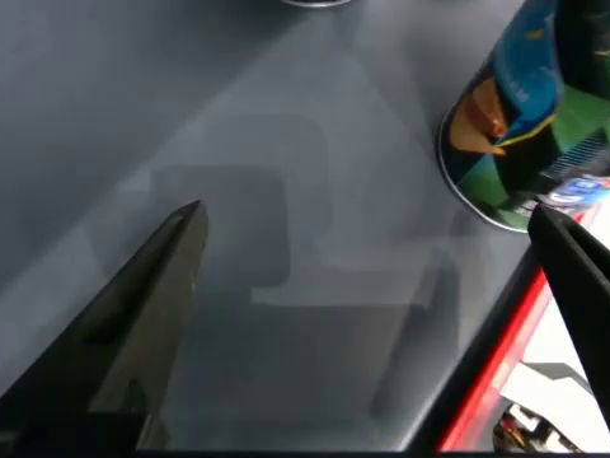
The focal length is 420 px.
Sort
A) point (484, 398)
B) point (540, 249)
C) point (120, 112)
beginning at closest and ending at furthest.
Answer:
point (540, 249), point (484, 398), point (120, 112)

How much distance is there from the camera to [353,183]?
16.0cm

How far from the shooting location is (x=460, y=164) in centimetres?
14.9

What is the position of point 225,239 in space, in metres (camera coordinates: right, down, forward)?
(-0.028, 0.004, 0.153)

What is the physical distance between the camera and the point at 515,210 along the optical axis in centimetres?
14.2

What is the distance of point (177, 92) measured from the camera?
0.173 meters

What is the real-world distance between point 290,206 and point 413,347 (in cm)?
6.7

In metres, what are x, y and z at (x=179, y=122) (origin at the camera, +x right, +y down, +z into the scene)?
(-0.049, -0.041, 0.169)

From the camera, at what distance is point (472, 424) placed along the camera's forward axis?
0.442ft

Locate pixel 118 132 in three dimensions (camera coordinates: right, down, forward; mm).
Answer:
(-71, -37, 167)

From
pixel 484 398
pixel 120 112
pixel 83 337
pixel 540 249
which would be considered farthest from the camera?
pixel 120 112

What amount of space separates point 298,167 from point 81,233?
81 mm

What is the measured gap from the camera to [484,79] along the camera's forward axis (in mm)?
128

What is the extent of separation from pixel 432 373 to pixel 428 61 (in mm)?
130

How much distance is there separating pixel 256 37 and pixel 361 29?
4.7cm

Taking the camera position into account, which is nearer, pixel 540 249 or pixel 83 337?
pixel 83 337

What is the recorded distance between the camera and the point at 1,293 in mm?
147

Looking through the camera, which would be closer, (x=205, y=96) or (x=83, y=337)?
(x=83, y=337)

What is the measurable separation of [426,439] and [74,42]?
205 millimetres

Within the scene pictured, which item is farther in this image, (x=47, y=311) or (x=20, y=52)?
(x=20, y=52)

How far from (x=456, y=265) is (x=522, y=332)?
0.034m

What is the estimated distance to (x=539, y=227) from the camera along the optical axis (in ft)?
0.385

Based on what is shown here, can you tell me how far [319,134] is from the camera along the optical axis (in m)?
0.167
